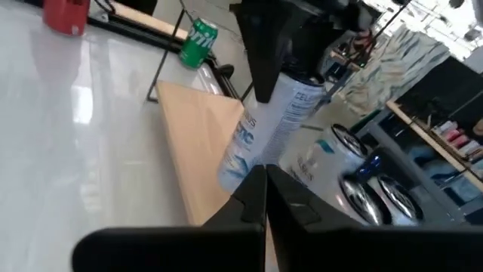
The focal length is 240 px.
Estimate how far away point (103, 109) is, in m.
0.389
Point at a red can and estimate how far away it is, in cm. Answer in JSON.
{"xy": [66, 12], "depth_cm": 43.6}
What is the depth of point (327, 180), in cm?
28.1
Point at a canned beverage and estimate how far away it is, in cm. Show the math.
Pixel: (204, 31)
Edge pixels: (187, 65), (209, 21)
Apparent span = √((209 - 187)² + (65 - 21)²) = 49 px
Physical span ≈ 11.9 cm
Distance from the camera = focal length × physical span / apparent span = 240 × 11.9 / 49 = 58.3 cm
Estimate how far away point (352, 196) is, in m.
0.194
